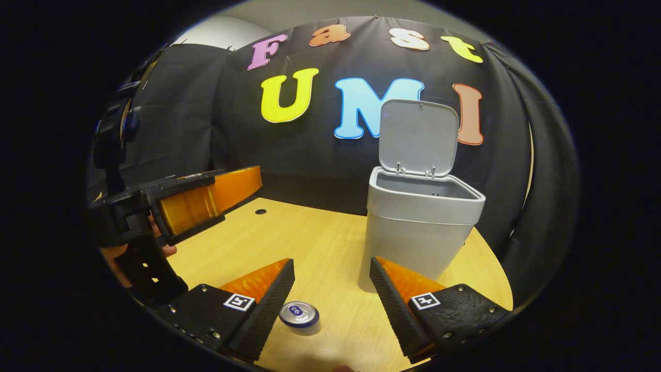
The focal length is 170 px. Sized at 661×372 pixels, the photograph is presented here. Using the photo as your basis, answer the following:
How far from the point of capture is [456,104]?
0.411 meters

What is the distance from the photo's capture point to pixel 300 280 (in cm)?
33.8

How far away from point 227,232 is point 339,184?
1.642 ft

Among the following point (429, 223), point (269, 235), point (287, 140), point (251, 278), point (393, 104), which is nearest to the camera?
point (251, 278)

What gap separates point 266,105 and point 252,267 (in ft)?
2.432

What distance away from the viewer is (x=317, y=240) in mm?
517

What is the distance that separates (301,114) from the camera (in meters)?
0.602

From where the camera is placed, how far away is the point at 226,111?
69.6 cm

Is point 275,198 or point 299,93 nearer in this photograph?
point 299,93

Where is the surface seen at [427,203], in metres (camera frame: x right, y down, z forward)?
(0.136, 0.020, 0.208)

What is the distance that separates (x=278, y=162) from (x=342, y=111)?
1.271 ft

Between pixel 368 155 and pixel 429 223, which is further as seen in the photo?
pixel 368 155

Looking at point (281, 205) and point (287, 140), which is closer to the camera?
point (287, 140)

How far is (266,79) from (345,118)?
1.607 ft

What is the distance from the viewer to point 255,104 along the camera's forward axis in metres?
0.639

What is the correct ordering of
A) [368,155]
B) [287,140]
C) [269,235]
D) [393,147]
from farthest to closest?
[287,140] → [368,155] → [269,235] → [393,147]

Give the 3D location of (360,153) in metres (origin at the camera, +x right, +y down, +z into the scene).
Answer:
(0.104, -0.167, 0.605)

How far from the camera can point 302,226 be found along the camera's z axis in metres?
0.603

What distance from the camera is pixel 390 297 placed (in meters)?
0.086

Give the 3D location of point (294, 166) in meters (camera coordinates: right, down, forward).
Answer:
(-0.172, -0.128, 0.713)

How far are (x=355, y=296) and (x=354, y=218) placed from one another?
0.416 m

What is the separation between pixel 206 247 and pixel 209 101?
3.107 feet

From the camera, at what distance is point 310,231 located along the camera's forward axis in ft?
1.880
